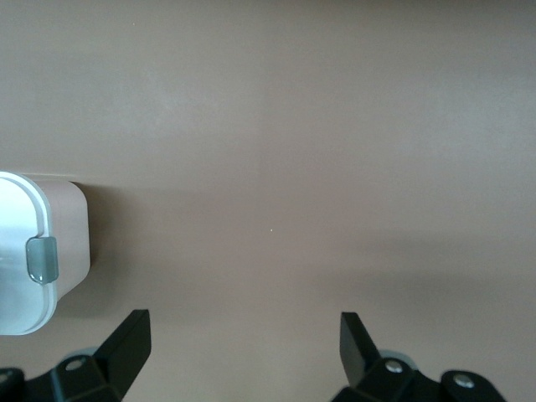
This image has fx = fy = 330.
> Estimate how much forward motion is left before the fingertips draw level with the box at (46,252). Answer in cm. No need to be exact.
Roughly 27 centimeters.
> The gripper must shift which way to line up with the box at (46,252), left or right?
Left, I think.
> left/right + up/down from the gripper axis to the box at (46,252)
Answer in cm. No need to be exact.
Go 29 centimeters left and 4 centimeters down.
